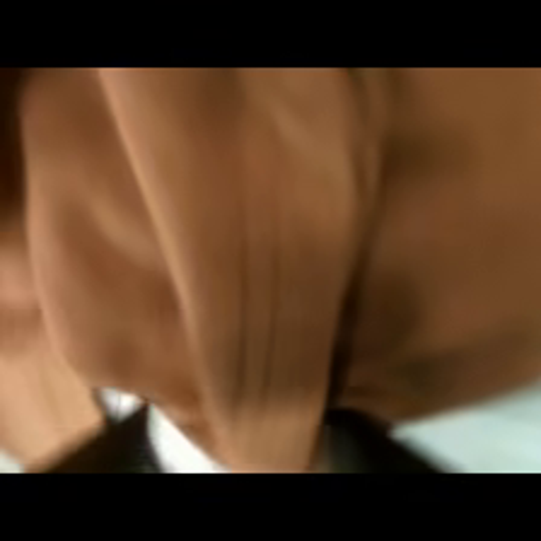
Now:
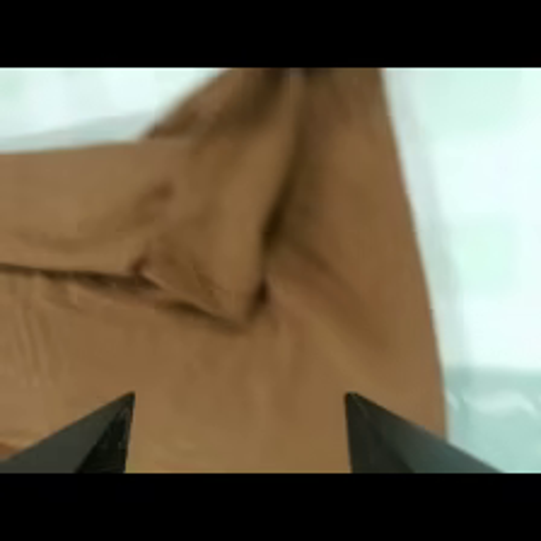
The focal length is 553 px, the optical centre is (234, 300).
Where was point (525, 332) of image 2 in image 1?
out of view
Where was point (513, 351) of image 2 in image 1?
out of view
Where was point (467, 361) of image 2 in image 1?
out of view
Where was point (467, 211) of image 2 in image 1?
out of view
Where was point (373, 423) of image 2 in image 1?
on the gripper
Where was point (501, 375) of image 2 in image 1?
out of view
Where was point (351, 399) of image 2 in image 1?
on the gripper
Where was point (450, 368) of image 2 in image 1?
out of view
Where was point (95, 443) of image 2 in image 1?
on the gripper
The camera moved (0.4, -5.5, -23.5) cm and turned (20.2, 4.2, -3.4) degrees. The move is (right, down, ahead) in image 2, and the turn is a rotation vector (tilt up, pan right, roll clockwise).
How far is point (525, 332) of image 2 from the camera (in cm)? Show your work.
Same point in image 1: out of view, so can't triangulate
Depth: about 27.0 cm
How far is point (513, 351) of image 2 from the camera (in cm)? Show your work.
Same point in image 1: out of view, so can't triangulate
Depth: about 27.6 cm
